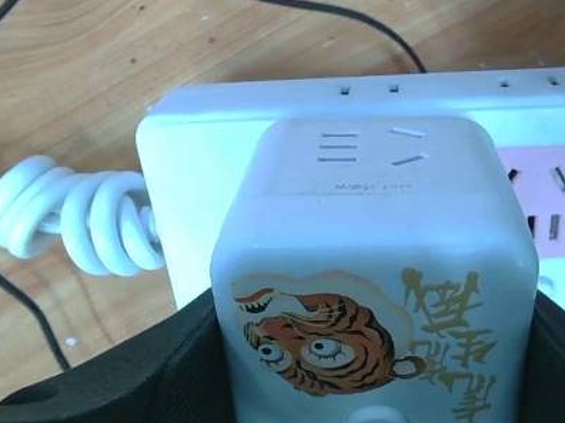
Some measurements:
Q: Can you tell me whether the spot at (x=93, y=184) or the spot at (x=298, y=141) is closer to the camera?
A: the spot at (x=298, y=141)
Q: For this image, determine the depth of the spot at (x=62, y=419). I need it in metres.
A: approx. 0.066 metres
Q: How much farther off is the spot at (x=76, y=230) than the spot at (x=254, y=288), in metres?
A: approx. 0.092 metres
